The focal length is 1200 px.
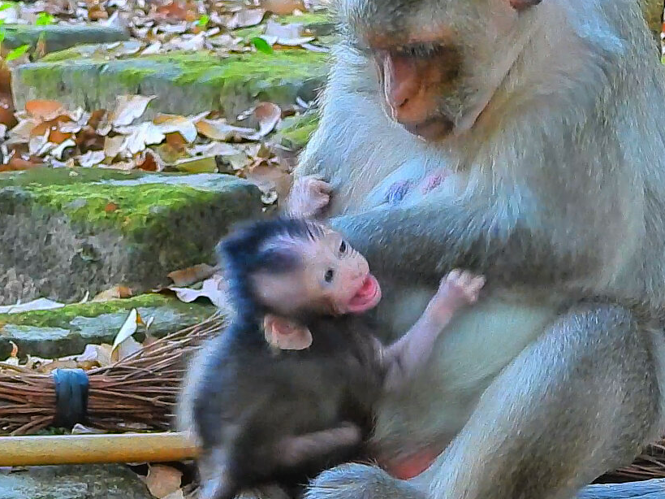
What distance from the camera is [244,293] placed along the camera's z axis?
2.91 metres

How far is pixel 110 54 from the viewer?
30.3 ft

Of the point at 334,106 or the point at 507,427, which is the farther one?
the point at 334,106

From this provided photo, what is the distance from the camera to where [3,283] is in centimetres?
548

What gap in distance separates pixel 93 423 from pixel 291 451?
123 centimetres

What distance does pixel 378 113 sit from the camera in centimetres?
312

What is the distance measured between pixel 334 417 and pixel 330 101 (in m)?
0.90

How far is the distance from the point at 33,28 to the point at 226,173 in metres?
4.59

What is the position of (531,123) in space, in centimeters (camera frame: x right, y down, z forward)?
(45, -28, 272)

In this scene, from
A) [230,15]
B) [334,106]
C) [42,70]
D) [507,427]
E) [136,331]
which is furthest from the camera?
[230,15]

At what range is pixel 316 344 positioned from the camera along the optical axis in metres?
2.90

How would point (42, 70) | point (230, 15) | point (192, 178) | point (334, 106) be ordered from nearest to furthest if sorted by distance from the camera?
1. point (334, 106)
2. point (192, 178)
3. point (42, 70)
4. point (230, 15)

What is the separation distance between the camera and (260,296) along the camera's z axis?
9.45 ft

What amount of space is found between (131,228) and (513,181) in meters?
2.57

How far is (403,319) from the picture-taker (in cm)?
298

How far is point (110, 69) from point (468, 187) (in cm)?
555

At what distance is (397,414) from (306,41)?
6.75 m

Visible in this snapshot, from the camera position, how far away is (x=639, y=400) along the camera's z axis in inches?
108

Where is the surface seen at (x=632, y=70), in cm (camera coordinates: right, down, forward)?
(71, -42, 284)

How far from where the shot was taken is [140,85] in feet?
25.4

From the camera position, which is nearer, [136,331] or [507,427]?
[507,427]

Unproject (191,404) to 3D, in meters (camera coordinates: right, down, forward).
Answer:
(-0.36, 0.39, 3.03)

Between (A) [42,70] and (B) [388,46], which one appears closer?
(B) [388,46]
